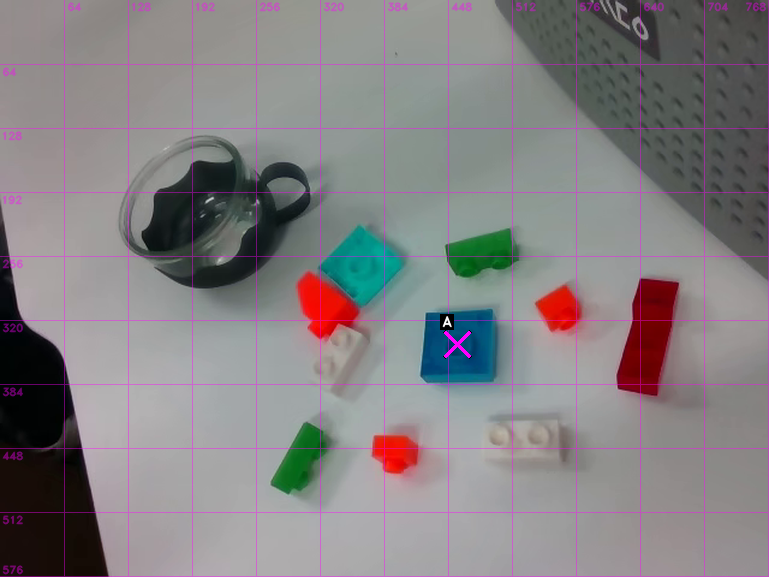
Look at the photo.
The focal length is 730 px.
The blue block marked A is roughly 1.3 in across.
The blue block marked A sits 12.9 in from the camera.
